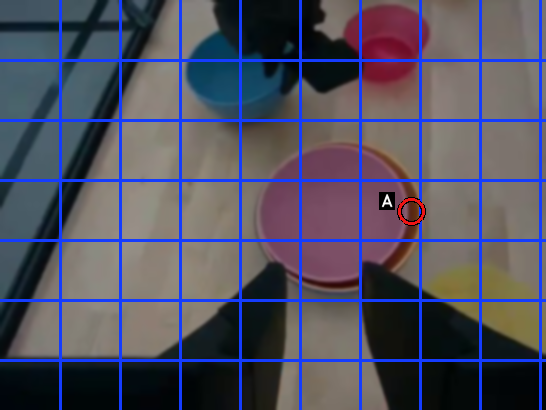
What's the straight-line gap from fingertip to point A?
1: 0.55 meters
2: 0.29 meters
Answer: 2
